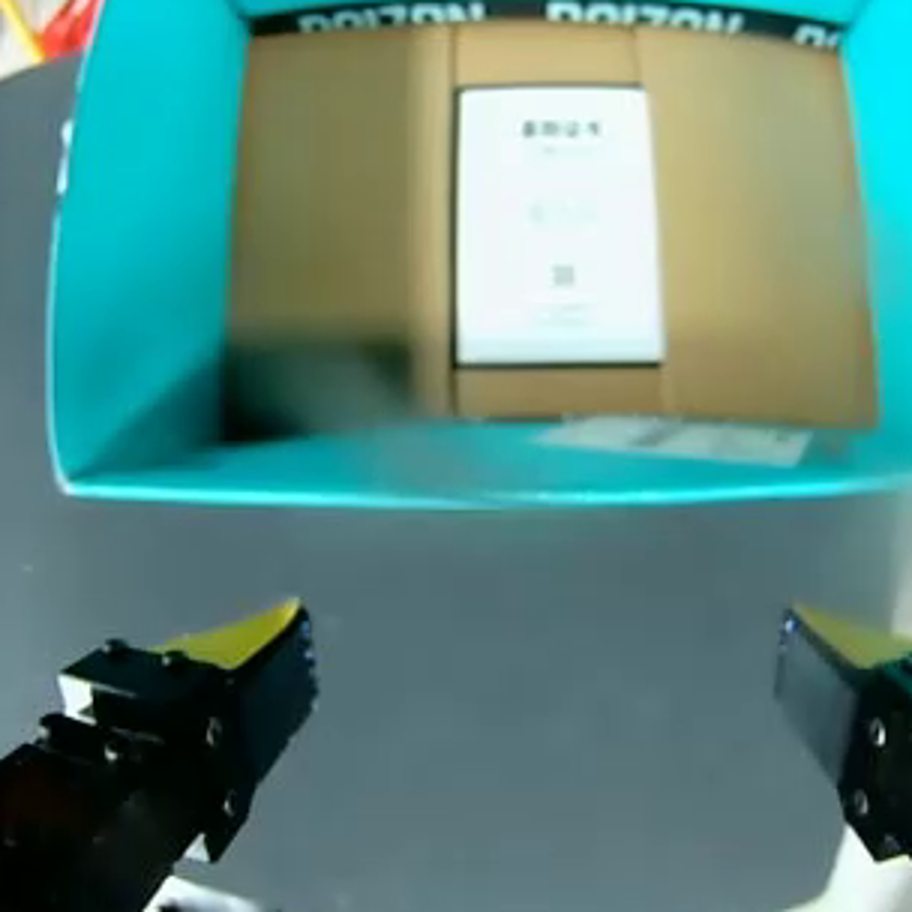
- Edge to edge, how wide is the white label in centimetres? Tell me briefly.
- Just about 11.1 cm.
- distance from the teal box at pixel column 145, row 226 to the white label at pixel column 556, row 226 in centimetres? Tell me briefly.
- It comes to 21.7 cm.
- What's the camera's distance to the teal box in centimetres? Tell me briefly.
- Roughly 24.9 cm from the viewpoint.
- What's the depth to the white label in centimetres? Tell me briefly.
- The depth is 34.5 cm.
